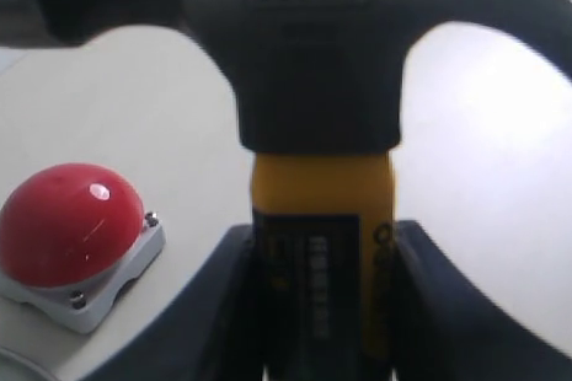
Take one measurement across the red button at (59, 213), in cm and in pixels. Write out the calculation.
Real size ≈ 7.3 cm
Edges: (39, 172), (91, 275)
Size in the image = √((91 − 39)² + (275 − 172)²) = 115 px
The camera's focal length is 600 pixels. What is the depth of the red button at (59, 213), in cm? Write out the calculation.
Depth = focal length × real size / size in the image = 600 × 7.3 / 115 = 38.1 cm
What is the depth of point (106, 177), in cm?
39.3
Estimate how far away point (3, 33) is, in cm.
8.5
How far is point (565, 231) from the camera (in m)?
0.44
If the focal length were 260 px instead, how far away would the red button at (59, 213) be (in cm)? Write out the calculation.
Depth = focal length × real size / size in the image = 260 × 7.3 / 115 = 16.5 cm
